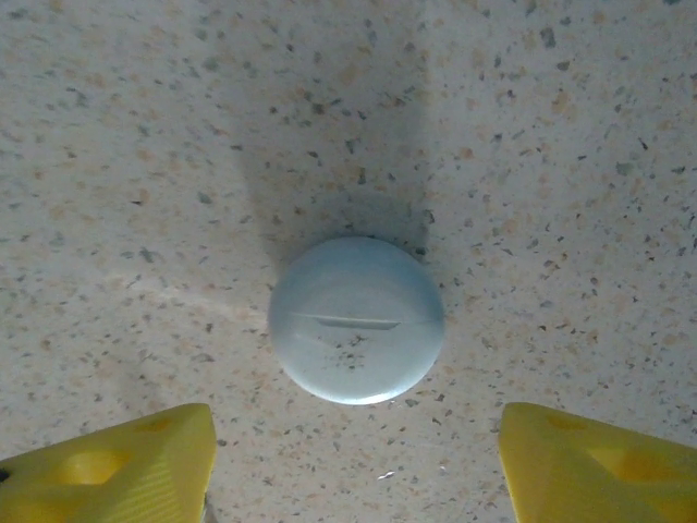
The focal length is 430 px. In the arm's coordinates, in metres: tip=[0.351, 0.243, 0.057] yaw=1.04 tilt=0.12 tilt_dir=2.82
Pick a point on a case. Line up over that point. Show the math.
Case: pixel (356, 318)
Where the gripper would land: (357, 365)
Offset right in the image ≈ -0.001 m
Offset up in the image ≈ 0.015 m
Image right, in the arm's axes = (cos(yaw), sin(yaw)) = (cos(1.04), sin(1.04)) = (0.506, 0.862)
Image up, in the arm's axes = (-sin(yaw), cos(yaw)) = (-0.862, 0.506)
Move = offset right × image right + offset up × image up = -0.001 × (0.506, 0.862) + 0.015 × (-0.862, 0.506) = (-0.013, 0.007) m
Target = tip + move = (0.351, 0.243) + (-0.013, 0.007) = (0.338, 0.250) m
Distance to move = √((-0.013)² + 0.007²) = 0.015 m
Already lined up (within 0.02 m)? 0.015 < 0.02, so yes
